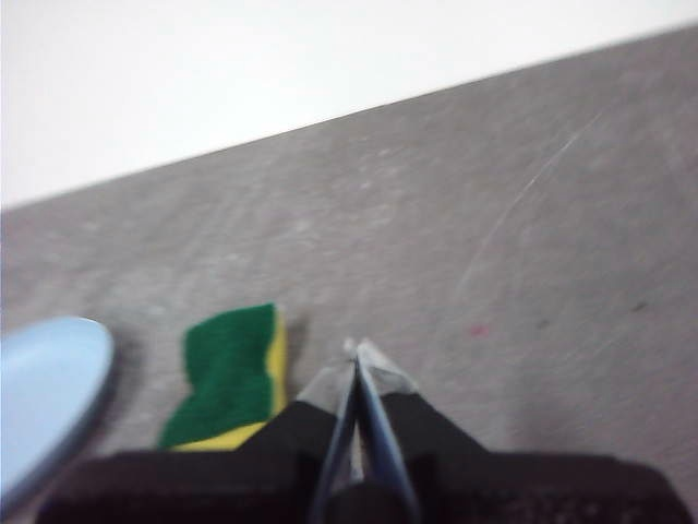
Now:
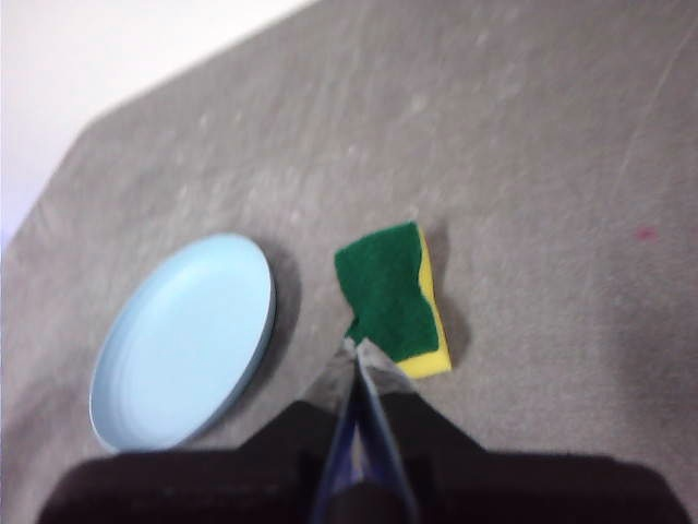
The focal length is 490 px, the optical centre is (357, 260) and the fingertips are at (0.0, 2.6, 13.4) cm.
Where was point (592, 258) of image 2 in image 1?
[432, 348]
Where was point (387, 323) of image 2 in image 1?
[223, 393]
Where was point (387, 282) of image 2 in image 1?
[233, 355]
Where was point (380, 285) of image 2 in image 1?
[225, 358]
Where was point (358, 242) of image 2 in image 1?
[212, 319]
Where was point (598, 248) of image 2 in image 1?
[438, 340]
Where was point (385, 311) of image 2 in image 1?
[224, 382]
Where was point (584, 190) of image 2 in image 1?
[431, 295]
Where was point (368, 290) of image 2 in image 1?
[212, 364]
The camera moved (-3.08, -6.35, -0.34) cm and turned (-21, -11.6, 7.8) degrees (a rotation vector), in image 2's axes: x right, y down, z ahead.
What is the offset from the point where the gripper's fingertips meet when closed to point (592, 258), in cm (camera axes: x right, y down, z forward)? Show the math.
Match in image 1: (432, 348)
Lens distortion: small
With the camera's turn undone = (432, 348) rotated by (21, 11.6, -7.8) degrees = (539, 147)
Disparity in y = 147 - 258 = -111 px
Pixels from centre = 147 - 260 = -113 px
Depth = (focal length · move down - pixels from centre · move ahead) / disparity = (490 · (-6.35) - (-113) · (-0.34)) / (-111) = (-3111.5 - 38.42) / (-111) = -3149.92 / (-111) = 28.4 cm
Right of the camera = (x - centre x) · depth / focal length = (592 - 357) · 28.4 / 490 = 13.6 cm
Down from the camera = (y - centre y) · depth / focal length = (258 - 260) · 28.4 / 490 = -0.1 cm
Offset = (right, down, depth) - fingertips = (13.6, -0.1, 28.4) - (0.0, 2.6, 13.4) = (13.6, -2.7, 15.0) cm
Between the fingers? no
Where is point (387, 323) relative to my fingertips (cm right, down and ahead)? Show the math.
Match in image 1: (223, 393)
Lens distortion: small
With the camera's turn undone = (223, 393) rotated by (21, 11.6, -7.8) degrees = (335, 218)
Disparity in y = 218 - 323 = -105 px
Pixels from centre = 218 - 260 = -42 px
Depth = (focal length · move down - pixels from centre · move ahead) / disparity = (490 · (-6.35) - (-42) · (-0.34)) / (-105) = (-3111.5 - 14.28) / (-105) = -3125.78 / (-105) = 29.8 cm
Right of the camera = (x - centre x) · depth / focal length = (387 - 357) · 29.8 / 490 = 1.8 cm
Down from the camera = (y - centre y) · depth / focal length = (323 - 260) · 29.8 / 490 = 3.8 cm
Offset = (right, down, depth) - fingertips = (1.8, 3.8, 29.8) - (0.0, 2.6, 13.4) = (1.8, 1.2, 16.4) cm
Between the fingers? no
